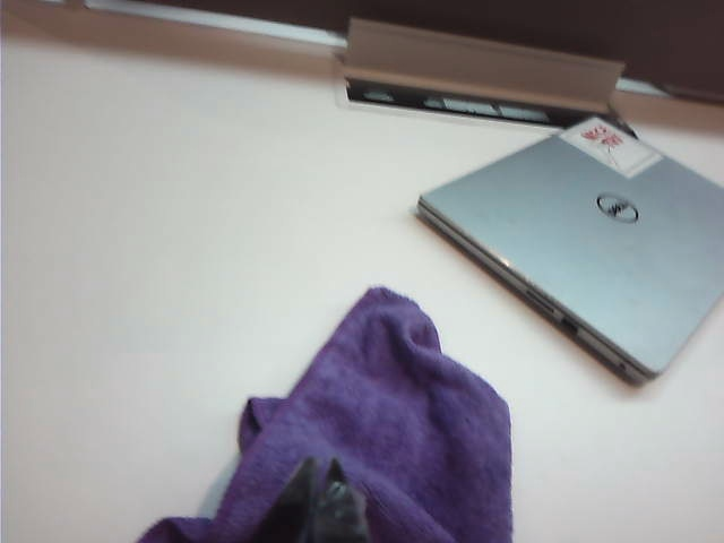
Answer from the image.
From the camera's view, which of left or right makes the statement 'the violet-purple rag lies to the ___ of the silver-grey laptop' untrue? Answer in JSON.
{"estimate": "right"}
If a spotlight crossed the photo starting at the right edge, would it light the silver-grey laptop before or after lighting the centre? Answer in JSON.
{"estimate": "before"}
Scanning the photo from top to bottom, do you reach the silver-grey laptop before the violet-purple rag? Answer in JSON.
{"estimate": "yes"}
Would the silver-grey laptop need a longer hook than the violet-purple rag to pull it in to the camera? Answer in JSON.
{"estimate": "yes"}
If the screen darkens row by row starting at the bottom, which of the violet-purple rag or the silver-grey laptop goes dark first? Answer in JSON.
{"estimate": "the violet-purple rag"}
